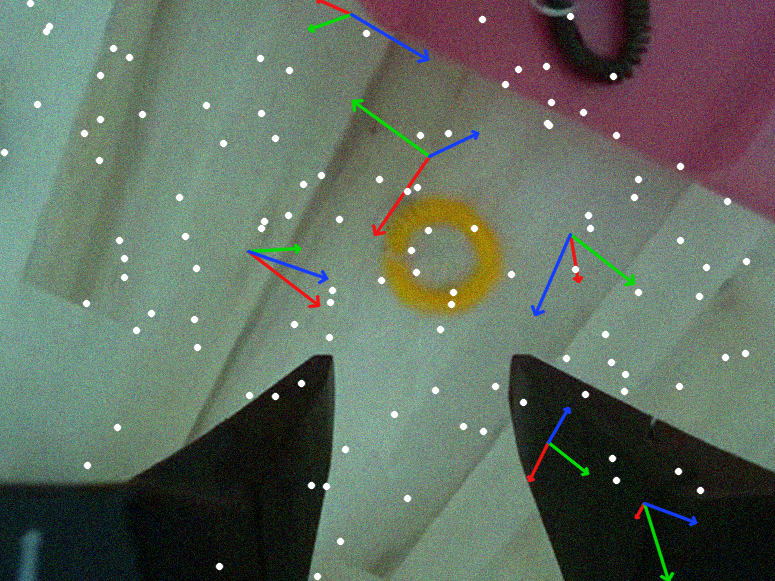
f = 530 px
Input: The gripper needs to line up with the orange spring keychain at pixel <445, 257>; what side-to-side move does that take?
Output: My estimate is 19 millimeters right.
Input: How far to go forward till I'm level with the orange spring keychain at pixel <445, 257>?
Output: 126 millimeters more.
